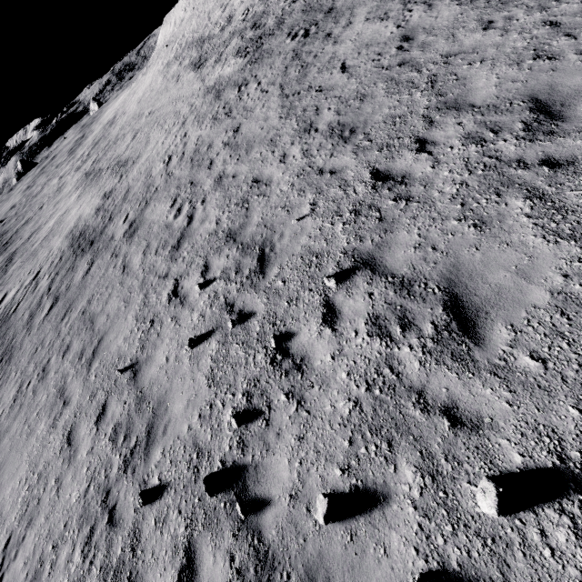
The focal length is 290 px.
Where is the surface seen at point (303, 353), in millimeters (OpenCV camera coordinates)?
(205, 1043, 4871)

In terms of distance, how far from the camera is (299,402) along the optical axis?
175 inches

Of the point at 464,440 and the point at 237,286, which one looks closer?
the point at 464,440

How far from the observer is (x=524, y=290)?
3721 mm

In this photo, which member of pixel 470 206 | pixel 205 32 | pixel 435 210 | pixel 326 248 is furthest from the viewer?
pixel 205 32

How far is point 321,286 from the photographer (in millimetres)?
5418

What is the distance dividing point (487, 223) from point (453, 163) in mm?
1633

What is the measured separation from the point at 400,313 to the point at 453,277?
0.91 metres

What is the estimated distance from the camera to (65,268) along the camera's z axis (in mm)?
14297

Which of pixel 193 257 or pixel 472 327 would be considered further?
pixel 193 257

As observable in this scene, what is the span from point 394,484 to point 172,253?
8405 millimetres

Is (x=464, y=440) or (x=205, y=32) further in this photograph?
(x=205, y=32)

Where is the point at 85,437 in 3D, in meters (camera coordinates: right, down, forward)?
(-4.61, 3.30, 6.54)

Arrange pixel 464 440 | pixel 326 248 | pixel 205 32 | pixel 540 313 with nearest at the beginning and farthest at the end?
1. pixel 464 440
2. pixel 540 313
3. pixel 326 248
4. pixel 205 32

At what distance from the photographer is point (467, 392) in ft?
11.3

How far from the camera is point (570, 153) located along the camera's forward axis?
4371 mm

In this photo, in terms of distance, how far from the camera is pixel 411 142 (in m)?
6.26

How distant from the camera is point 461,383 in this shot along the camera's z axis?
3.53m

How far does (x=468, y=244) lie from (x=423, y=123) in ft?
11.7

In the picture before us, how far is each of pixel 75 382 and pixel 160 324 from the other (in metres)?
3.20

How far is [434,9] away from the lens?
348 inches

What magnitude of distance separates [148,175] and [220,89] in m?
6.59

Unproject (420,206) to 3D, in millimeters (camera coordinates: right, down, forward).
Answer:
(2334, -1515, 5242)
